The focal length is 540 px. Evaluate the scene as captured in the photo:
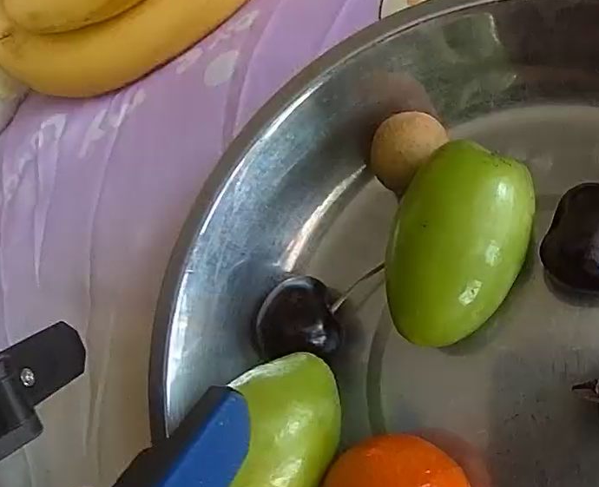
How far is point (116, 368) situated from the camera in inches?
8.20

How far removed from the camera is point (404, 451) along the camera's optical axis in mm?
127

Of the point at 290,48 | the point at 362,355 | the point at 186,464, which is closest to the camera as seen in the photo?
the point at 186,464

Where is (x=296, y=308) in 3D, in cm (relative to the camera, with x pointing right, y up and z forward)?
(-0.1, -1.9, 16.0)

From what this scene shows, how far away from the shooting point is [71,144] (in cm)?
26.3

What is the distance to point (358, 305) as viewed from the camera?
0.553 ft

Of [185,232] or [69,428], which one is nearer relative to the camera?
[185,232]

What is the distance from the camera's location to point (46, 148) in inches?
10.67

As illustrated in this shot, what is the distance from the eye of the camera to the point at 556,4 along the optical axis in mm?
136

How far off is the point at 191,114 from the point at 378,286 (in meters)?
0.114

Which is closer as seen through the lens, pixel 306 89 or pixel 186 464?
pixel 186 464

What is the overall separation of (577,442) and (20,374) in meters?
0.164

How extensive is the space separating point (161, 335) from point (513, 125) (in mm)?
130

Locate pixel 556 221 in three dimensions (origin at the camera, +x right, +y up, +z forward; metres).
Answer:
(0.069, 0.006, 0.132)

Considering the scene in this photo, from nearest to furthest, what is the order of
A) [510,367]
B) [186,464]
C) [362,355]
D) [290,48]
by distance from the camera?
[186,464], [510,367], [362,355], [290,48]

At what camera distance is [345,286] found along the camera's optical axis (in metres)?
0.171

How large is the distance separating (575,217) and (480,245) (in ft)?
0.090

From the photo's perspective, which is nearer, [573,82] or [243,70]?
[573,82]

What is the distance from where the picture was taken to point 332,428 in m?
0.138

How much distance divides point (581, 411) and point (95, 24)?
26.5 centimetres

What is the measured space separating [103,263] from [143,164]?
0.150 ft

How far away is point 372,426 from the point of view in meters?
0.157

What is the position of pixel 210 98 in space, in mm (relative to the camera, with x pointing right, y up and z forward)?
(-40, 59, 219)
